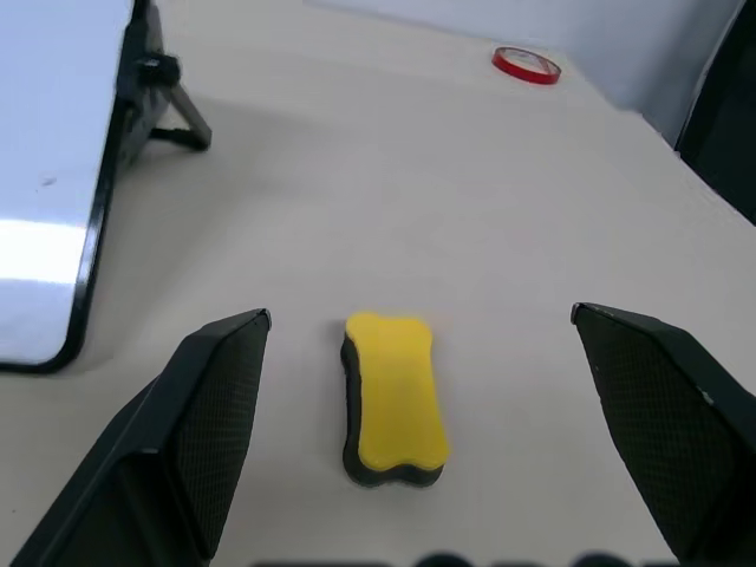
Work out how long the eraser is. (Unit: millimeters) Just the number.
69
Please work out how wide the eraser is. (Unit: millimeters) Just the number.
36
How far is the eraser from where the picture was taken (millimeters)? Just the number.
182
